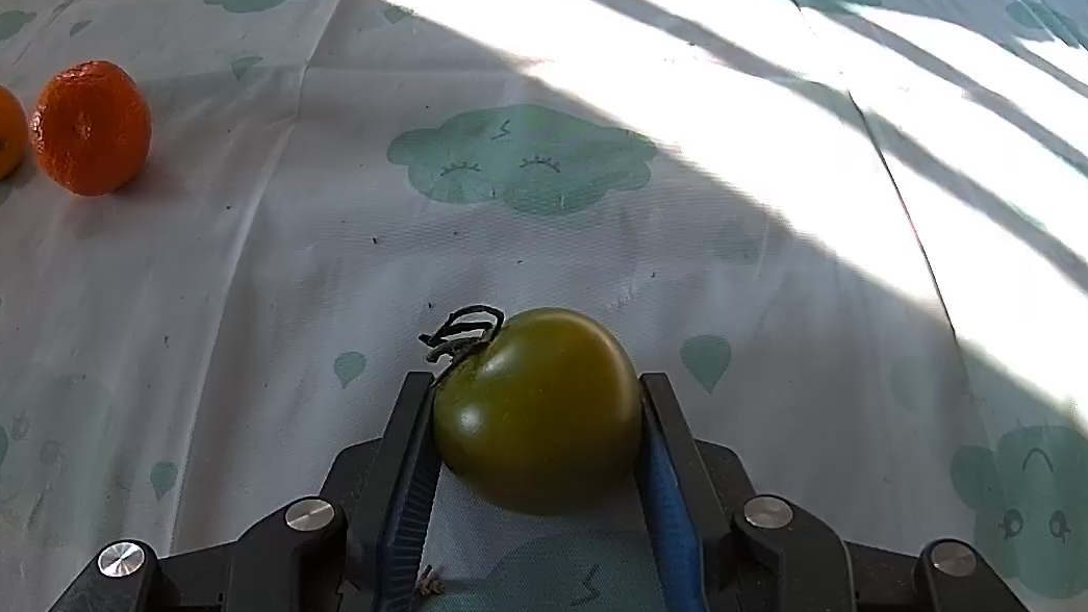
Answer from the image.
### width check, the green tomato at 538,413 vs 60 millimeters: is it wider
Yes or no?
no

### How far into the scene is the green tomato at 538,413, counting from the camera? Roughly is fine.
Estimated at 0.10 meters.

